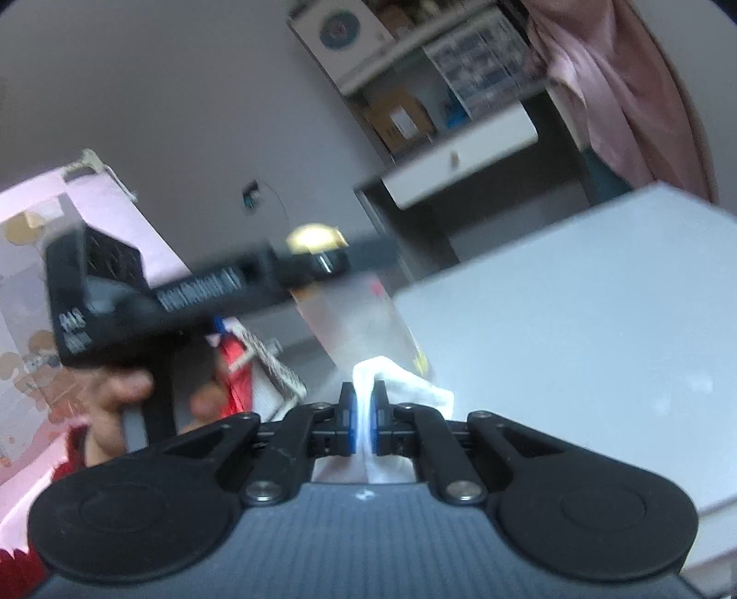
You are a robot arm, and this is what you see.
camera-to-point at x=408, y=19 distance ... 109.1 cm
distance camera to the white counter located at x=576, y=298 ... 21.6 cm
Euclidean the point at x=471, y=373–the white counter located at x=576, y=298 ... 9.8 cm
